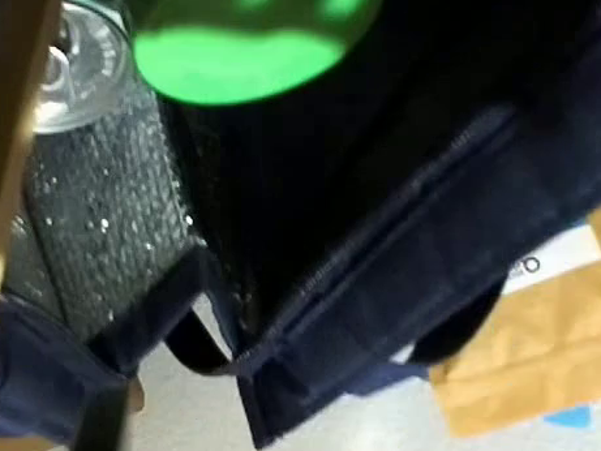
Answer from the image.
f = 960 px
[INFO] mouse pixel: Not in frame
